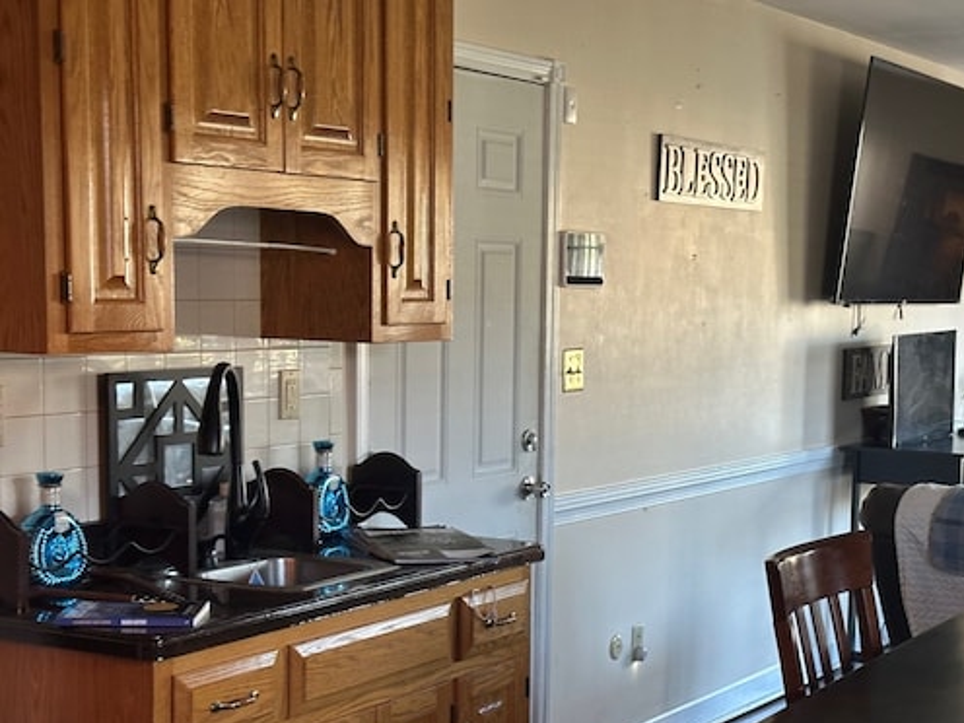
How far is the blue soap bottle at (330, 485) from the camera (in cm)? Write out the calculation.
Edges: (324, 439), (334, 539)
Real size: about 23.2 cm
Apparent size = sqrt((334 - 324)^2 + (539 - 439)^2) = 100 px
Focal length: about 1670 px
Depth = focal length * real size / apparent size = 1670 * 23.2 / 100 = 387.4 cm
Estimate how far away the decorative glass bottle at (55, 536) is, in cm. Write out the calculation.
Edges: (42, 471), (66, 587)
Real size: about 22.5 cm
Apparent size = sqrt((66 - 42)^2 + (587 - 471)^2) = 118 px
Depth = focal length * real size / apparent size = 1670 * 22.5 / 118 = 318.4 cm
